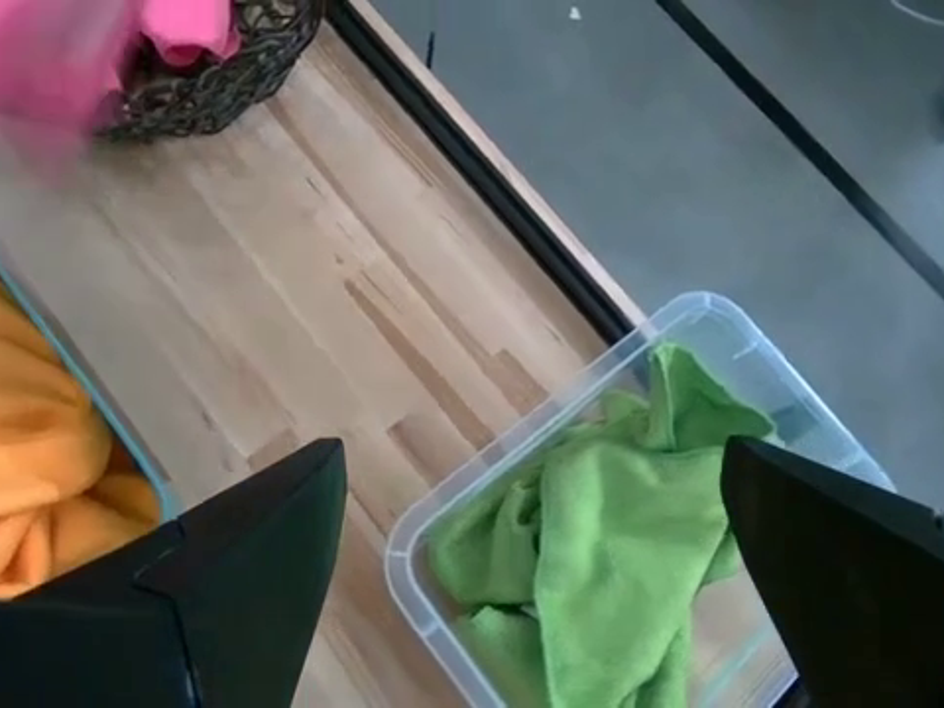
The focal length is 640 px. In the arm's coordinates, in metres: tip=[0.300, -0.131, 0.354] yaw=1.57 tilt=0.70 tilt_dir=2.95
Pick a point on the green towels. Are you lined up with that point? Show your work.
Green towels: pixel (606, 531)
Where the gripper would land if it went straight down: (433, 537)
Gap right in the image ≈ 0.111 m
Gap up in the image ≈ 0.006 m
Image right, in the arm's axes = (cos(yaw), sin(yaw)) = (cos(1.57), sin(1.57)) = (0.001, 1.000)
Image up, in the arm's axes = (-sin(yaw), cos(yaw)) = (-1.000, 0.001)
Move = gap right × image right + gap up × image up = 0.111 × (0.001, 1.000) + 0.006 × (-1.000, 0.001) = (-0.006, 0.111) m
Goal = tip + move = (0.300, -0.131) + (-0.006, 0.111) = (0.294, -0.020) m
Length of the move = √((-0.006)² + 0.111²) = 0.111 m
Lined up (within 0.02 m)? 0.111 ≥ 0.02, so no
